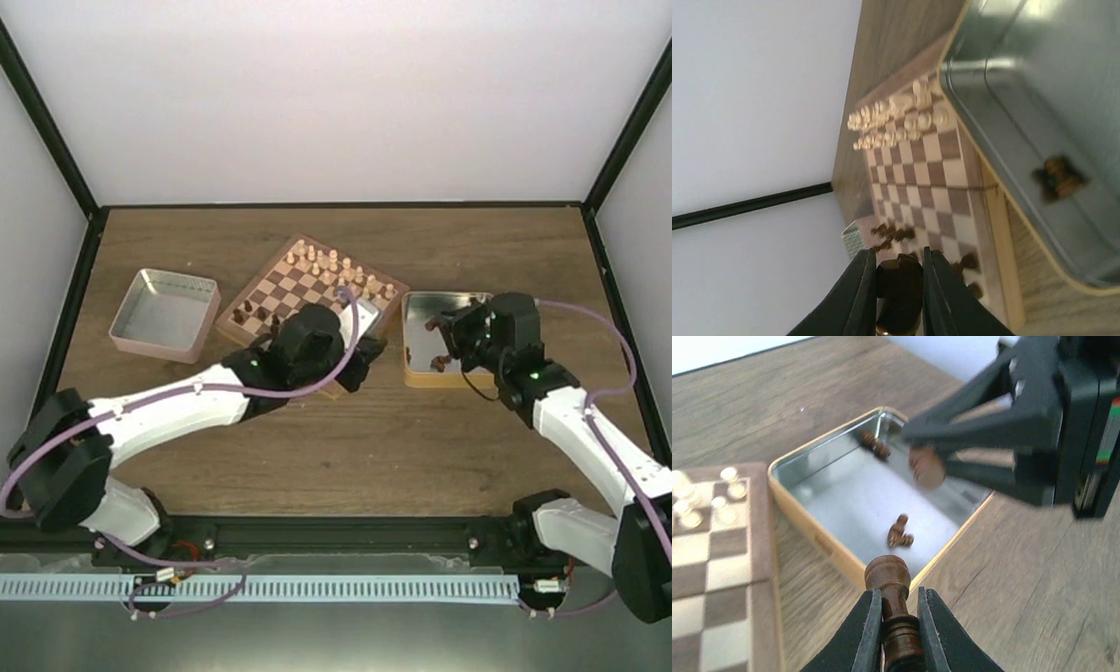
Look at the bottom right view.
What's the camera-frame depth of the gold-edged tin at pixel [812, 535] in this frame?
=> around 27 cm
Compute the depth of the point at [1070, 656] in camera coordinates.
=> around 27 cm
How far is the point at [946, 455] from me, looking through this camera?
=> around 15 cm
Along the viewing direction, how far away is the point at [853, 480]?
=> around 35 cm
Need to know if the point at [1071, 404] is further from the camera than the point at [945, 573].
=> nope
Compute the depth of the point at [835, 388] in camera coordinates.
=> around 46 cm
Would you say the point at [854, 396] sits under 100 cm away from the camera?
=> yep
